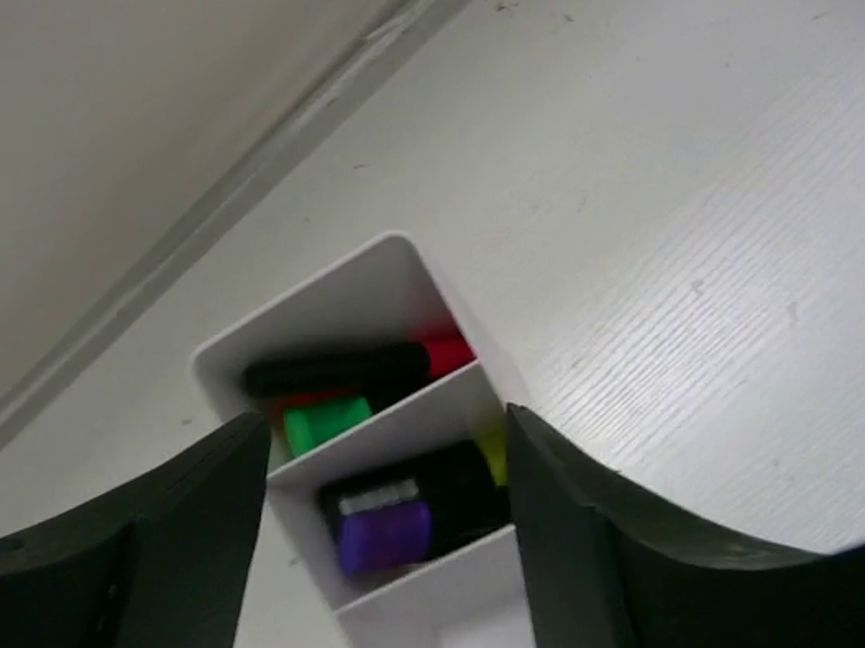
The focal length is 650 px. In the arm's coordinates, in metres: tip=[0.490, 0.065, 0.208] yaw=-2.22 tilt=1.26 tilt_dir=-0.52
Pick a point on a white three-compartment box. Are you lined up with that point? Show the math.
White three-compartment box: pixel (440, 634)
Going straight down, the gripper lands at: (546, 504)
Offset right in the image ≈ -0.053 m
Offset up in the image ≈ -0.057 m
Image right, in the arm's axes = (cos(yaw), sin(yaw)) = (cos(-2.22), sin(-2.22)) = (-0.605, -0.797)
Image up, in the arm's axes = (-sin(yaw), cos(yaw)) = (0.797, -0.605)
Move = offset right × image right + offset up × image up = -0.053 × (-0.605, -0.797) + (-0.057) × (0.797, -0.605) = (-0.013, 0.077) m
New position = tip + move = (0.490, 0.065) + (-0.013, 0.077) = (0.477, 0.142) m
Length of the move = √((-0.013)² + 0.077²) = 0.078 m
Lined up (within 0.02 m)? 0.078 ≥ 0.02, so no
